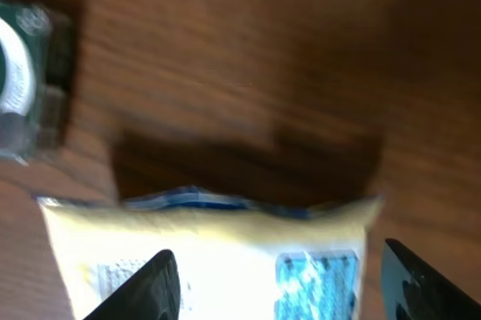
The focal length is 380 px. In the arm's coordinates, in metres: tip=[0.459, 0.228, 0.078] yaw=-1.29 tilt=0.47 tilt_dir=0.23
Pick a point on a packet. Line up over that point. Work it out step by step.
Packet: pixel (262, 250)
Where the gripper would land: (266, 245)
Error right in the image ≈ -0.002 m
Error up in the image ≈ -0.002 m
Image right, in the arm's axes = (cos(yaw), sin(yaw)) = (cos(-1.29), sin(-1.29)) = (0.277, -0.961)
Image up, in the arm's axes = (-sin(yaw), cos(yaw)) = (0.961, 0.277)
Move = error right × image right + error up × image up = -0.002 × (0.277, -0.961) + (-0.002) × (0.961, 0.277) = (-0.002, 0.001) m
New position = tip + move = (0.459, 0.228) + (-0.002, 0.001) = (0.457, 0.229) m
Distance to move = √((-0.002)² + 0.001²) = 0.002 m
Lined up already (within 0.02 m)? 0.002 < 0.02, so yes
